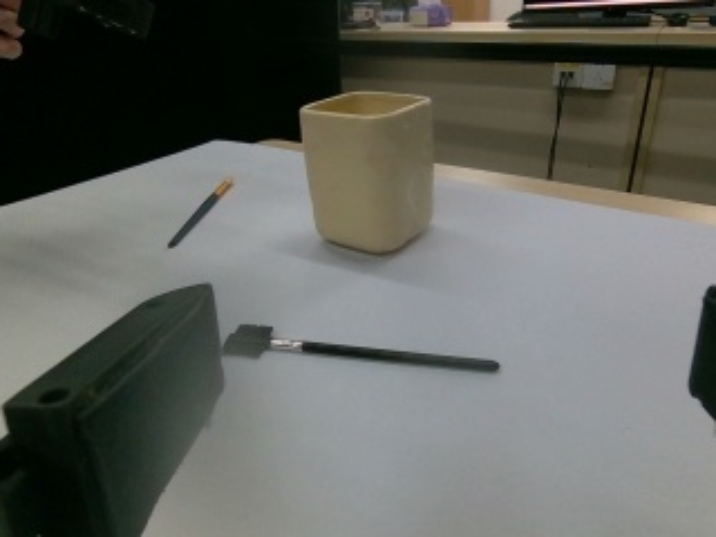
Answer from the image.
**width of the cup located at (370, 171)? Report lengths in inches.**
3.9in

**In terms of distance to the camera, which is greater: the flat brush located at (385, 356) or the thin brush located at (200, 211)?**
the thin brush

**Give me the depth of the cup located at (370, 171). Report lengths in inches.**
13.7in

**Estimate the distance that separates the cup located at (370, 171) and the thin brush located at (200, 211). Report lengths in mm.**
227mm

